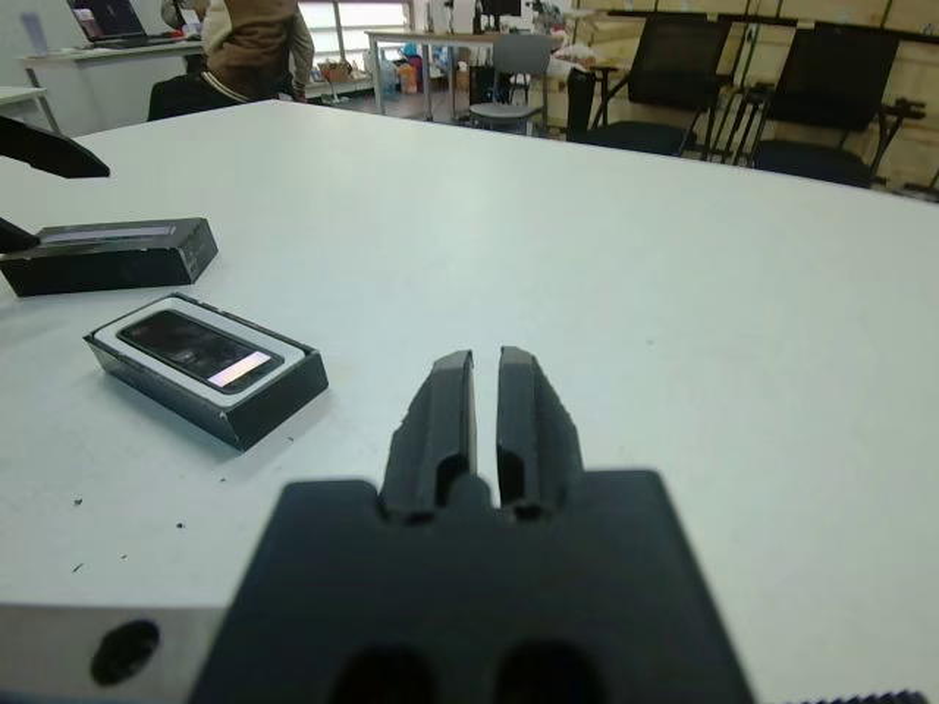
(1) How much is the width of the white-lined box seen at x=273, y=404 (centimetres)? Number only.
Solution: 5.6
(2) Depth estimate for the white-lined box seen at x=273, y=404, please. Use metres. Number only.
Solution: 0.188
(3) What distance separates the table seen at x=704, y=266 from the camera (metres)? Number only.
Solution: 0.353
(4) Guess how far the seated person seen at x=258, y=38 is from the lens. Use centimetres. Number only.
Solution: 185.0
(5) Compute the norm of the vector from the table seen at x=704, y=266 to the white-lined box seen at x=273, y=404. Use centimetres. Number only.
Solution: 33.2
